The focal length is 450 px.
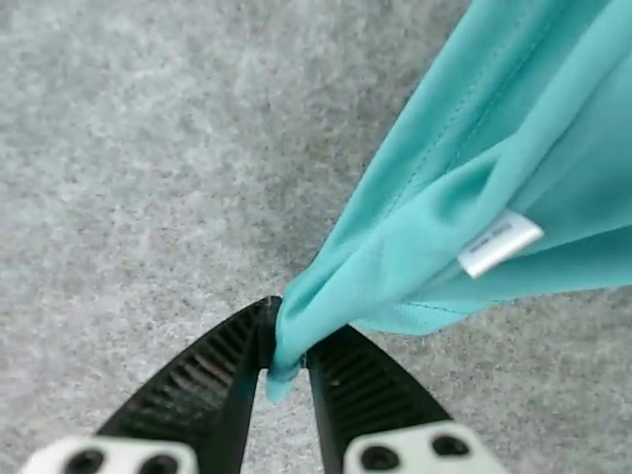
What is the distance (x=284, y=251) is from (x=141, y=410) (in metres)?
0.058

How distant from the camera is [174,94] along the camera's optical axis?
115 mm

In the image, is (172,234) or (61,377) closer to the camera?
(172,234)

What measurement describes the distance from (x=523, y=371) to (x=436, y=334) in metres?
0.031

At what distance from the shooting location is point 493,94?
0.336ft

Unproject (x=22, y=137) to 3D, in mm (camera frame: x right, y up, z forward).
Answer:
(-77, 26, 122)

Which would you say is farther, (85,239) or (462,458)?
(85,239)

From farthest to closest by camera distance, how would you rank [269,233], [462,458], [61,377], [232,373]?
1. [61,377]
2. [269,233]
3. [232,373]
4. [462,458]

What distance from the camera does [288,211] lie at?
4.91 inches

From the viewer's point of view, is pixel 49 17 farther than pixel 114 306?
No

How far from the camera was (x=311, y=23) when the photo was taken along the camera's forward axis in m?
0.107

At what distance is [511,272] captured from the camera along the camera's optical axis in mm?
115

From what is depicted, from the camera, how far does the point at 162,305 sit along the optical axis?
13.8 cm

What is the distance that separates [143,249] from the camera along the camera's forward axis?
132mm

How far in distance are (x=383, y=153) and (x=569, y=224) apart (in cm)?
4.7

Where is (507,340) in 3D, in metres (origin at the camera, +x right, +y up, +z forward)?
(0.061, -0.032, 0.137)

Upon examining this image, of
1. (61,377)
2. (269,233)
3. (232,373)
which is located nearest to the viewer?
(232,373)

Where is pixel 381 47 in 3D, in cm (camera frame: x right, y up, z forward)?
(1.8, 4.4, 10.8)

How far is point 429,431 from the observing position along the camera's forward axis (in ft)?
0.253

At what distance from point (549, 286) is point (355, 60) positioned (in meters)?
0.076

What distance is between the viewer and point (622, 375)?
5.48 inches

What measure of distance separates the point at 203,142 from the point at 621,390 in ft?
0.484

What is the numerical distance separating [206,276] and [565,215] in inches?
3.77
